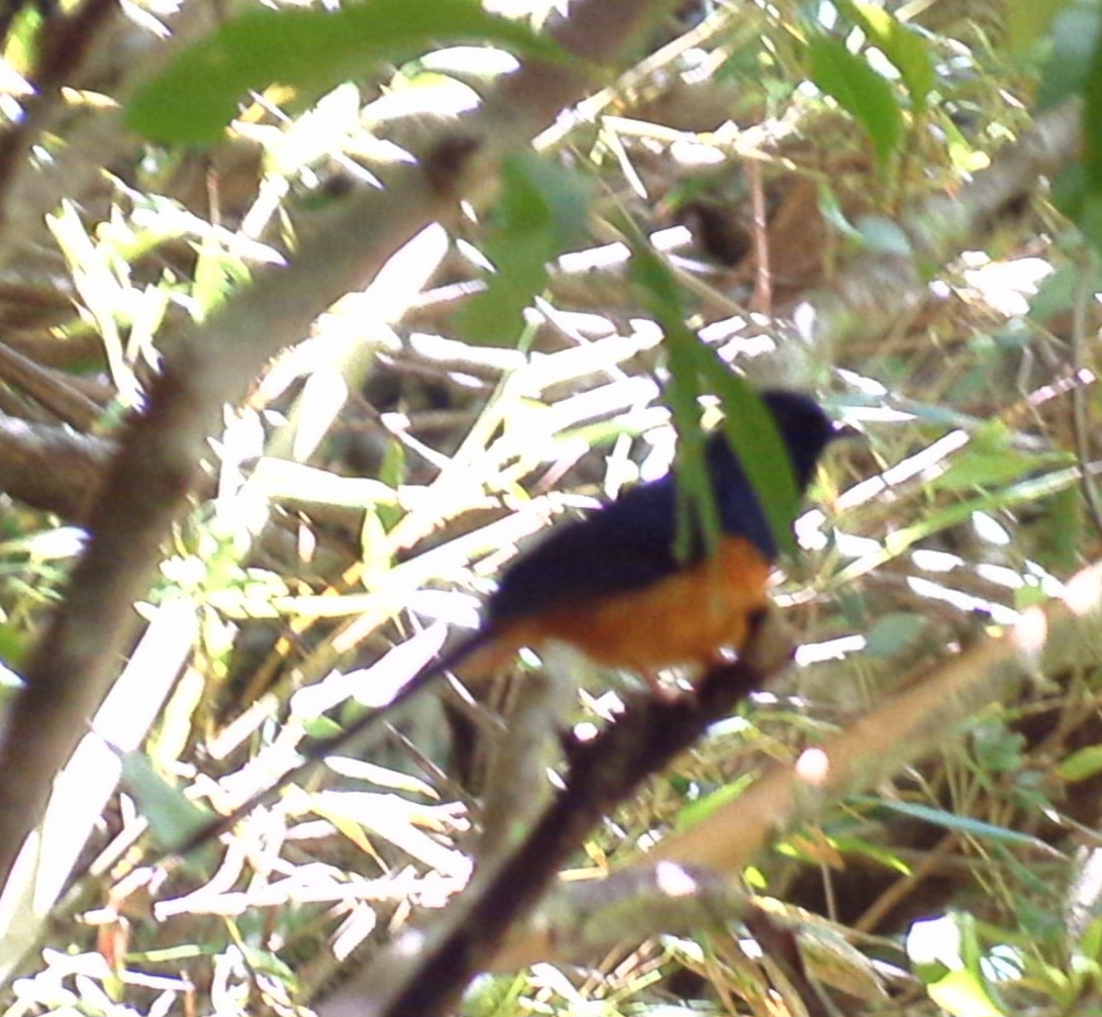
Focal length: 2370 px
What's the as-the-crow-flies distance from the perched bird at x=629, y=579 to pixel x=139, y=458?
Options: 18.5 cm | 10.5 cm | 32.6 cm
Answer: 32.6 cm
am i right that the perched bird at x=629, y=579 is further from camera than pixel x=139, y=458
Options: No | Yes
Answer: Yes
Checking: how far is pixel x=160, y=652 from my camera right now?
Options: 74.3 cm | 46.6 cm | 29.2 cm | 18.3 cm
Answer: 74.3 cm
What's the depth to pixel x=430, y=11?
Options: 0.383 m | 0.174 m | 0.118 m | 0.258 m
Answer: 0.383 m
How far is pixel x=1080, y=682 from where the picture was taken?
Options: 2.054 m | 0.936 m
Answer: 0.936 m
